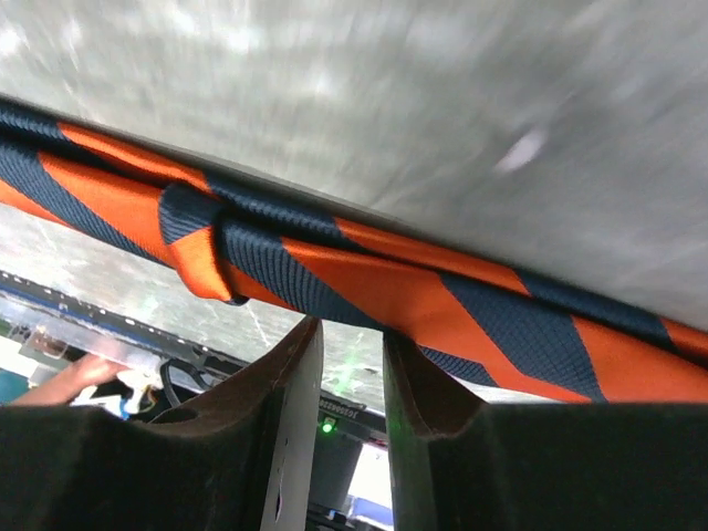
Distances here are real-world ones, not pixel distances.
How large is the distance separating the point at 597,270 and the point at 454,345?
42 mm

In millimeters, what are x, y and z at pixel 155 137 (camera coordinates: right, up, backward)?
(-39, 25, -96)

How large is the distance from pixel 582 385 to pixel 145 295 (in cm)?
20.8

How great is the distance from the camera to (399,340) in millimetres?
116

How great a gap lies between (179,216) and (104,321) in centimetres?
30.7

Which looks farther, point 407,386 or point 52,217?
point 52,217

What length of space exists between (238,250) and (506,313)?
0.059 metres

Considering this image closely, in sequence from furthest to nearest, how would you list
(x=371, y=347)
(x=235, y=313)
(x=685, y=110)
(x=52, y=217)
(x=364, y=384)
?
1. (x=364, y=384)
2. (x=235, y=313)
3. (x=371, y=347)
4. (x=52, y=217)
5. (x=685, y=110)

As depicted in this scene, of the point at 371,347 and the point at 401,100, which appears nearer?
the point at 401,100

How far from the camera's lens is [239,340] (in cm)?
26.4

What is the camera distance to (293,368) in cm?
9.8

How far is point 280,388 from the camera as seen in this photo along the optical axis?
87 millimetres

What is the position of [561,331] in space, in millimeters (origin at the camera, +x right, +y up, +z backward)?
(42, -13, -96)

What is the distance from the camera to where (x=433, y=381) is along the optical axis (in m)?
0.090

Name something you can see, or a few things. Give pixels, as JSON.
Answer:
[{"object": "striped tie", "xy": [425, 288]}]

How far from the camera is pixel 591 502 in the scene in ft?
0.095

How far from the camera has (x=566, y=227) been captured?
77 mm

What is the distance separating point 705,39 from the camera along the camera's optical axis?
44mm
